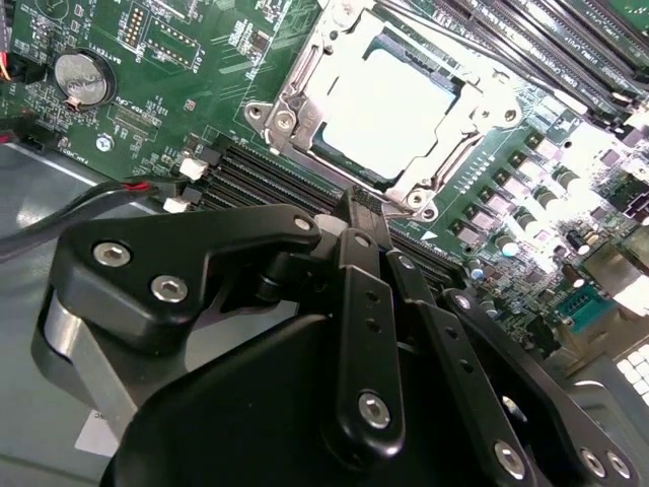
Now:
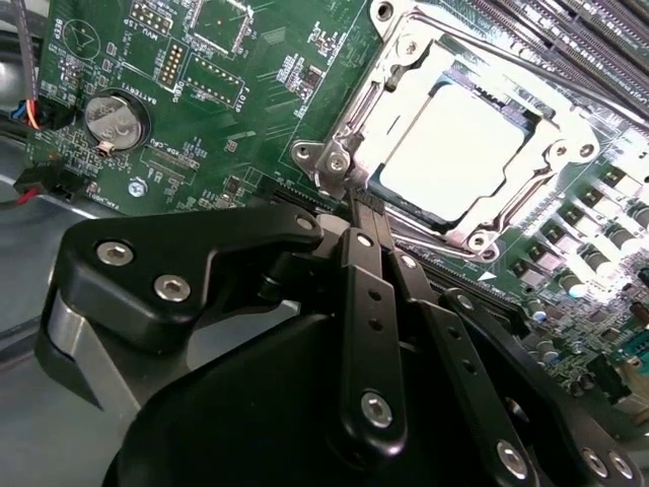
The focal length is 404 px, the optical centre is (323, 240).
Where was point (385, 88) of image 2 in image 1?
[324, 52]
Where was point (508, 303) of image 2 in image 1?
[450, 263]
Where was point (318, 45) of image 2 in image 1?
[265, 11]
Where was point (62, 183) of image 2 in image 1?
[34, 135]
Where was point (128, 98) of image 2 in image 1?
[94, 57]
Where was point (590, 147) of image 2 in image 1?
[513, 113]
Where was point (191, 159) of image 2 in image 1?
[153, 117]
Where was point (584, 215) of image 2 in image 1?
[512, 176]
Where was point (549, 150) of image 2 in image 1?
[474, 114]
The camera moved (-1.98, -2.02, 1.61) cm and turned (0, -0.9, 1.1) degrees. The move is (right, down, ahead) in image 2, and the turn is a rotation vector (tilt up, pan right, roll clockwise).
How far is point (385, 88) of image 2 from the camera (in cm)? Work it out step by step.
In image 1: (324, 52)
Lens distortion: small
Corrected for the turn = (324, 52) rotated by (0, 0.9, -1.1) degrees = (327, 52)
Shift in x = 327 - 385 = -58 px
Pixels from centre = 327 - 323 = 4 px
Depth = (focal length * move right - pixels from centre * move ahead) / shift = (404 * (-1.98) - 4 * 1.61) / (-58) = (-799.92 - 6.44) / (-58) = -806.36 / (-58) = 13.9 cm
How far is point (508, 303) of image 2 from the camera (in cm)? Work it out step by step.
In image 1: (450, 263)
Lens distortion: small
Corrected for the turn = (450, 263) rotated by (0, 0.9, -1.1) degrees = (457, 261)
Shift in x = 457 - 508 = -51 px
Pixels from centre = 457 - 323 = 134 px
Depth = (focal length * move right - pixels from centre * move ahead) / shift = (404 * (-1.98) - 134 * 1.61) / (-51) = (-799.92 - 215.74) / (-51) = -1015.66 / (-51) = 19.9 cm
